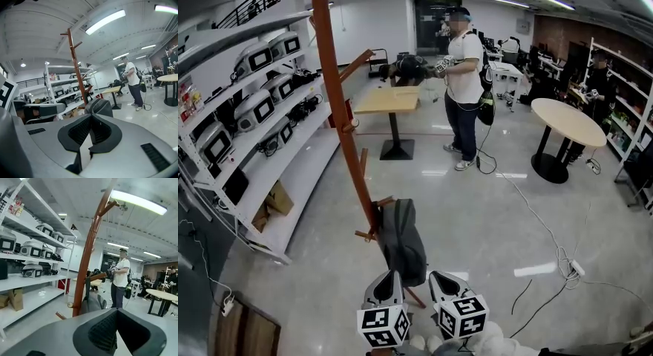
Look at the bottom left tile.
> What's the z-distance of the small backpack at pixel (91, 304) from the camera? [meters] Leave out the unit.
0.239
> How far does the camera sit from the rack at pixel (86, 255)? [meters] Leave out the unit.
0.293
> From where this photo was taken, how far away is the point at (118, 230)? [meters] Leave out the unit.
3.065
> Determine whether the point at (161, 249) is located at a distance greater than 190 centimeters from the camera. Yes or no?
yes
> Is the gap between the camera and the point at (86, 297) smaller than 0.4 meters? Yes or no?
yes
